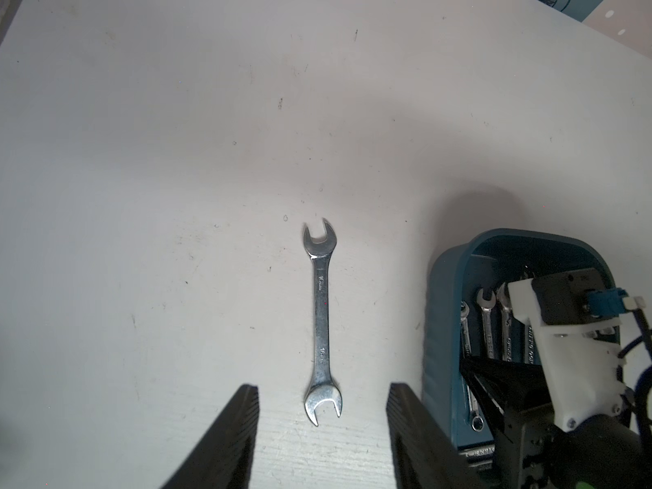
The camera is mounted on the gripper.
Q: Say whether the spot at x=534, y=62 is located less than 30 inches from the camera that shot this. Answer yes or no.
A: yes
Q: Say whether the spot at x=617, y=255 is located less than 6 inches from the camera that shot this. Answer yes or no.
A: no
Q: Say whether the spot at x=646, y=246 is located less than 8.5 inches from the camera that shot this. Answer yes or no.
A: no
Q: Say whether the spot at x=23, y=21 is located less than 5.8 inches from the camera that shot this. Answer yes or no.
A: no
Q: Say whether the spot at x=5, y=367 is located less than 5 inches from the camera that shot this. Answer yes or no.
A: no
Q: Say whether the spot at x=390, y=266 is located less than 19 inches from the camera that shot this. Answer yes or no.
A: yes
